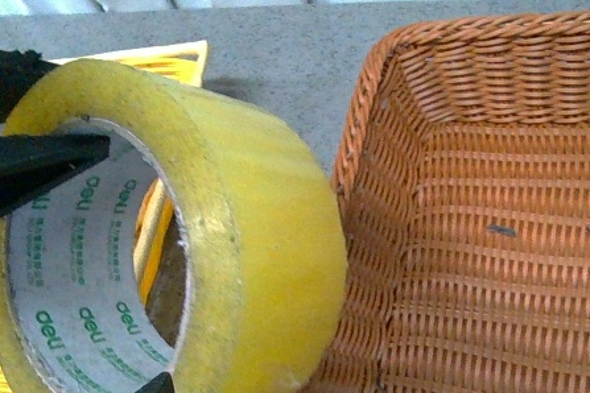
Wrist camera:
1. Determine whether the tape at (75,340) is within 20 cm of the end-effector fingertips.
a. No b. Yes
b
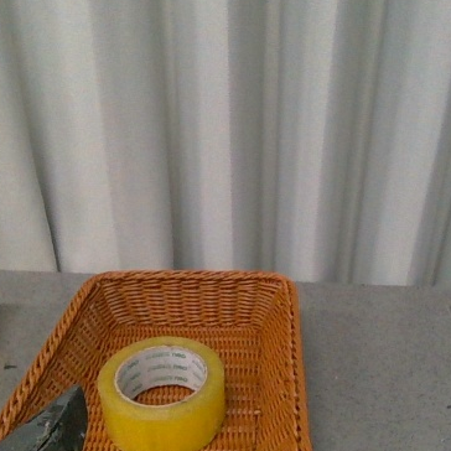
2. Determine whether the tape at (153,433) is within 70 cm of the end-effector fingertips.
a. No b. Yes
b
